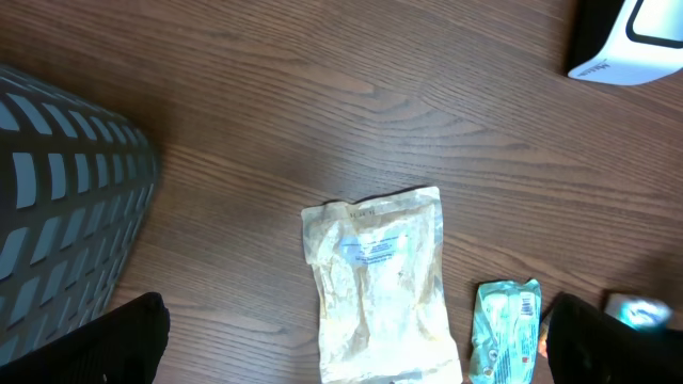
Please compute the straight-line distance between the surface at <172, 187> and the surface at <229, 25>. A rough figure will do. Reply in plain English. They're about 18 cm apart.
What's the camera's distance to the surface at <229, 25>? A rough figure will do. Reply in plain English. 35 cm, roughly.
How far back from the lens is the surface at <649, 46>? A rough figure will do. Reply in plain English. It's roughly 32 cm from the lens.
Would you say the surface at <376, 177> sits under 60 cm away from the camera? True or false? true
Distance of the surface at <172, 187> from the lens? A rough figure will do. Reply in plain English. 36 cm, roughly.
